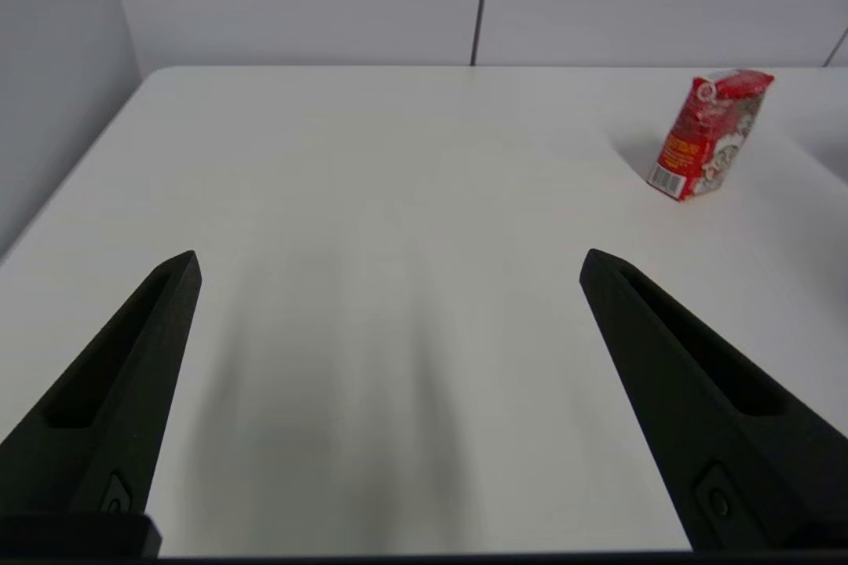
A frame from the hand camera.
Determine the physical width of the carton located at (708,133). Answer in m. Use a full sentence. The width across the carton located at (708,133) works out to 0.054 m.
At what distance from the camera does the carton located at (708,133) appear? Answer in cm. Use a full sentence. The carton located at (708,133) lies at roughly 35.8 cm from the camera.
